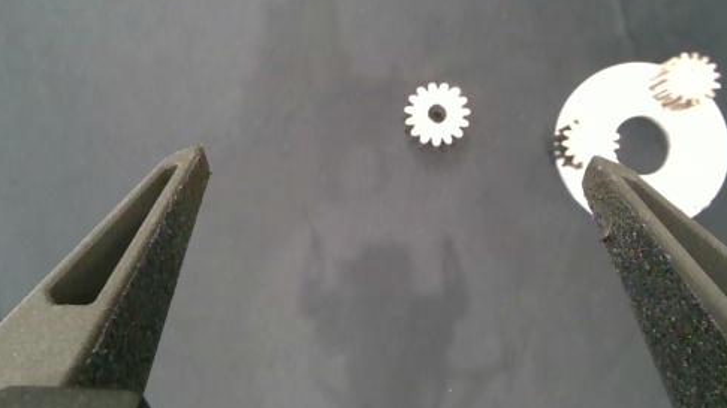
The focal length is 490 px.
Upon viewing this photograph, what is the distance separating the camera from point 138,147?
0.404 meters

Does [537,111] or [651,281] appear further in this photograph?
[537,111]

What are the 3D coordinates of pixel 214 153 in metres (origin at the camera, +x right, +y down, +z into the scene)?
(-0.125, -0.043, 0.406)

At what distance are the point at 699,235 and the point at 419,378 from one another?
334 mm

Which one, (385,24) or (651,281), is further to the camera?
(385,24)

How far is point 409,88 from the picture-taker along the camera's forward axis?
0.411 meters

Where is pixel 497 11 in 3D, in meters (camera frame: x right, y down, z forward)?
(0.116, -0.168, 0.415)

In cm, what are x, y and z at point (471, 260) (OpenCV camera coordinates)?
(8.9, 4.7, 40.5)

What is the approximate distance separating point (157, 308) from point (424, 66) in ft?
1.176

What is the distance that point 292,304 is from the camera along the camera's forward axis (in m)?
0.402

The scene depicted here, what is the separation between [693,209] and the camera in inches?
15.93

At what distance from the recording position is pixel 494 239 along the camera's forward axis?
1.332 ft

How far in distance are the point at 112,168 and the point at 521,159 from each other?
344 millimetres

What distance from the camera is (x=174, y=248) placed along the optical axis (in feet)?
0.335

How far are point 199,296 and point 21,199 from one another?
0.566 feet

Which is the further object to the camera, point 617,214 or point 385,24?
point 385,24

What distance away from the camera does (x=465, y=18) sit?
41.4cm

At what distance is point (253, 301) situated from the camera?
40.1cm

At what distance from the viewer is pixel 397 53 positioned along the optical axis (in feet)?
1.351

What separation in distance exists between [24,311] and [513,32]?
42.0 centimetres

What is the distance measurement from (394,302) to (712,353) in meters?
0.330
